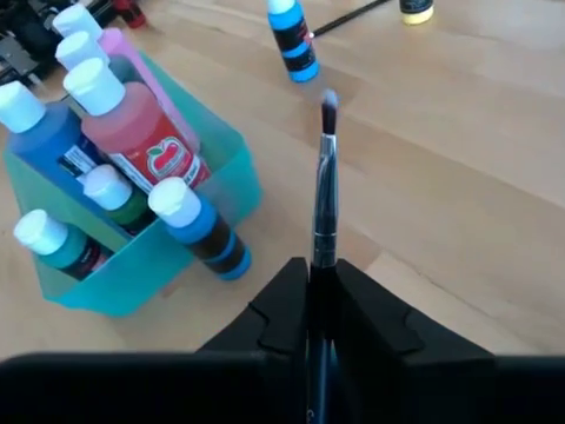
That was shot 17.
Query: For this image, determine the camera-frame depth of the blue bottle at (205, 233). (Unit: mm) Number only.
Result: 259
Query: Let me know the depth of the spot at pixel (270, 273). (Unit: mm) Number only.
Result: 301
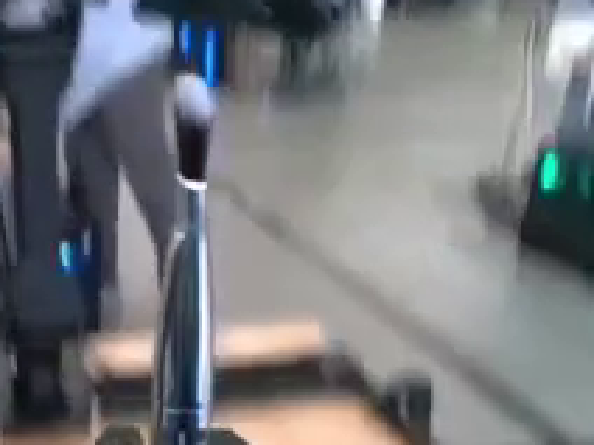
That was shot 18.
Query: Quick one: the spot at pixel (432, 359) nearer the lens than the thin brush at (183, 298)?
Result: nope
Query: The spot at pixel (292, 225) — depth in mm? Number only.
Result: 4311
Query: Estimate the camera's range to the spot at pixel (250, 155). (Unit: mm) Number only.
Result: 5435
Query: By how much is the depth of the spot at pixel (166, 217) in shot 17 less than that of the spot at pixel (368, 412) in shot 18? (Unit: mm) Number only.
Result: 798
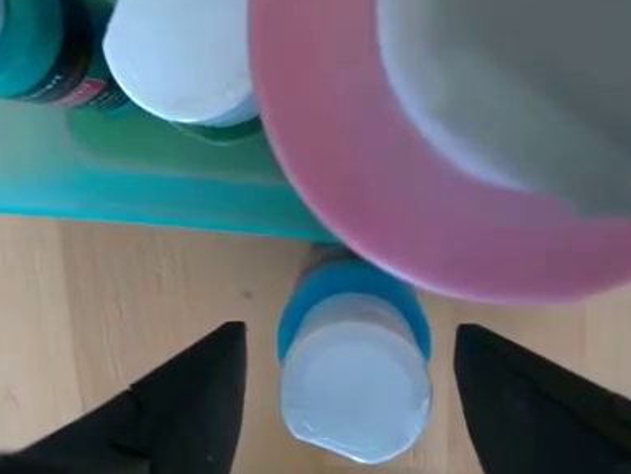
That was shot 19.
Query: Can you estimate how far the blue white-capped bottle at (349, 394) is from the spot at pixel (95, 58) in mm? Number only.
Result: 105
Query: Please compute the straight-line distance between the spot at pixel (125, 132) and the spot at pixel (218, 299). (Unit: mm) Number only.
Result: 67
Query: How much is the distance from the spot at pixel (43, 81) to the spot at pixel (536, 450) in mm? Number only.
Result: 123
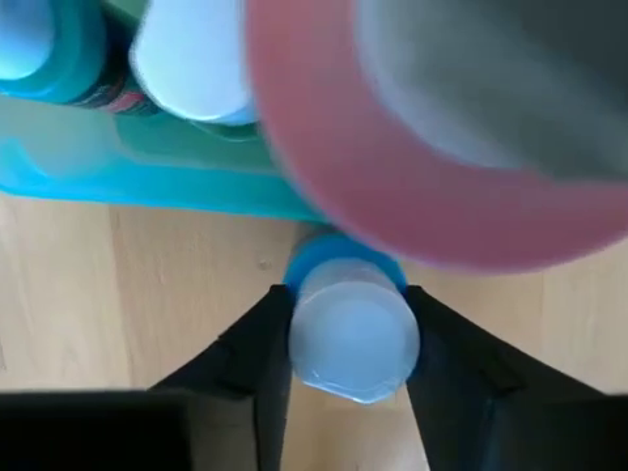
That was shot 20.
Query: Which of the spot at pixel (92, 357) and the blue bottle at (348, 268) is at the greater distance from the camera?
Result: spot at pixel (92, 357)
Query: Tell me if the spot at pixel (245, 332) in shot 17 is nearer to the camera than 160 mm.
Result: yep
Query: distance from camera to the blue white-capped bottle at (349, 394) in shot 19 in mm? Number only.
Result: 90
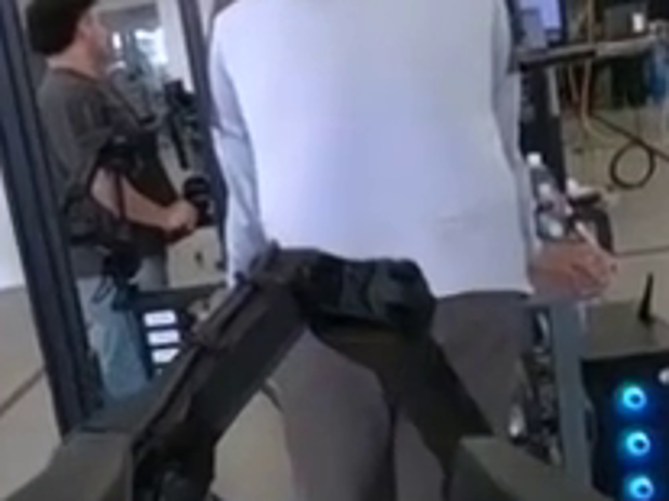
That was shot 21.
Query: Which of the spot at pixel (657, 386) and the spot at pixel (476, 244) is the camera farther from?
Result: spot at pixel (657, 386)
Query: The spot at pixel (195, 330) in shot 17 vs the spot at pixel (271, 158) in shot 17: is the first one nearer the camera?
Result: yep
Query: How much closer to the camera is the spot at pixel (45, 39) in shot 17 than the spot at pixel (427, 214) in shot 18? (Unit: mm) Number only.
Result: 4020
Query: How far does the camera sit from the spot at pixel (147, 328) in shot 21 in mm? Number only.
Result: 2291
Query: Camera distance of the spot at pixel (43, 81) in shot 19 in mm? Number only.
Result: 121
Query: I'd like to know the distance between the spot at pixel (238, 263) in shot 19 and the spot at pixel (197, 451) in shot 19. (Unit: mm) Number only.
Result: 121
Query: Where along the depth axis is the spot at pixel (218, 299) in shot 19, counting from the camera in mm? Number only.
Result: 193
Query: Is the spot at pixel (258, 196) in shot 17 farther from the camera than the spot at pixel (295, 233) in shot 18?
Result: nope
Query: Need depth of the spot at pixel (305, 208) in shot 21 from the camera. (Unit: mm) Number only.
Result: 1663
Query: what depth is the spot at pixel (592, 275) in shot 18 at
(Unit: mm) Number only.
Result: 3930
